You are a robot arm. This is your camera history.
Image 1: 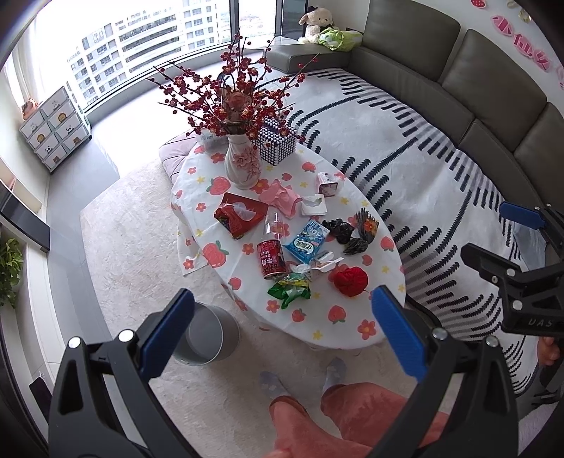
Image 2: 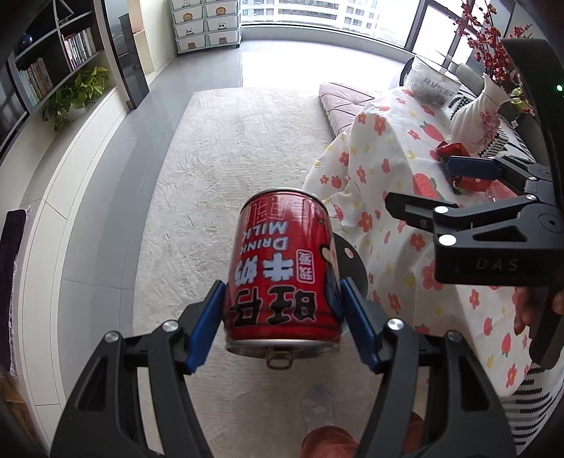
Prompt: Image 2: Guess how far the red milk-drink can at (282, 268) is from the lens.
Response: 9 cm

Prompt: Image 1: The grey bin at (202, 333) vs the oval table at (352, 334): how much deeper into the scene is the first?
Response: 29 cm

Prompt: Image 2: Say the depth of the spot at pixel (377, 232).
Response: 58 cm

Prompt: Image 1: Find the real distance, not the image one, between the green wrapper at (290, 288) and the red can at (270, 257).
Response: 9 cm

